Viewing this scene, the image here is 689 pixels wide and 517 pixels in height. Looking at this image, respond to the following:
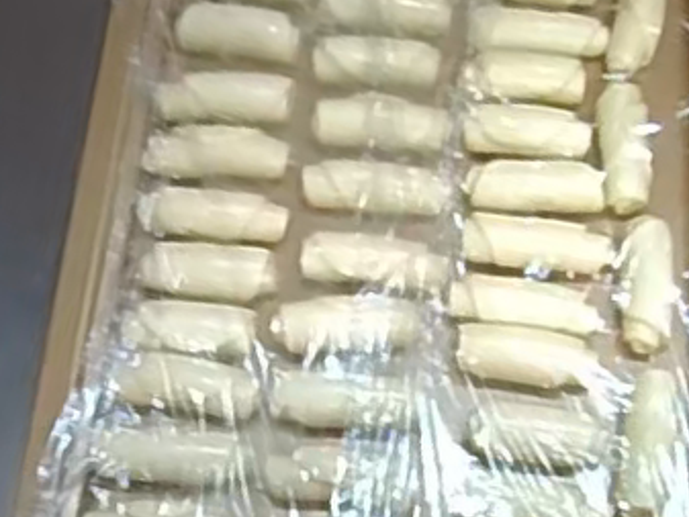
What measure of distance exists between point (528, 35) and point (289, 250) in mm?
171

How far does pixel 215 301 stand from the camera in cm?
57.3

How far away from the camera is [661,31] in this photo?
0.64 meters

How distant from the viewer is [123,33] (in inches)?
25.16

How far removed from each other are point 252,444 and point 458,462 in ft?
0.31

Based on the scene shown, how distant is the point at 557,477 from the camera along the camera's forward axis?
519mm

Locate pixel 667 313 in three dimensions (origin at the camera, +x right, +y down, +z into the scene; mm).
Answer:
(153, 26, 550)

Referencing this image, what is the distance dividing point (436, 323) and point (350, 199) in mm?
78

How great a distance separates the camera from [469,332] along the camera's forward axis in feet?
1.83

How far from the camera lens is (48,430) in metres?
0.54

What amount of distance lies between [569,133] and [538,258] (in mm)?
71

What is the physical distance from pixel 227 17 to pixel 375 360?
0.723ft

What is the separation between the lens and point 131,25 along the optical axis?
64.1cm

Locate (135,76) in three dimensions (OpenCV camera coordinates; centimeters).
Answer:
(-10.8, -9.4, 62.7)

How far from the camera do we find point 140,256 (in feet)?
1.93

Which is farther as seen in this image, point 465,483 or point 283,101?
point 283,101

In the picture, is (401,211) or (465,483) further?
(401,211)

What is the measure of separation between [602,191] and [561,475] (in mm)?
150

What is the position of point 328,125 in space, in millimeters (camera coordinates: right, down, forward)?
(-8, -67, 613)

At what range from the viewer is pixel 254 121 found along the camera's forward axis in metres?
0.62
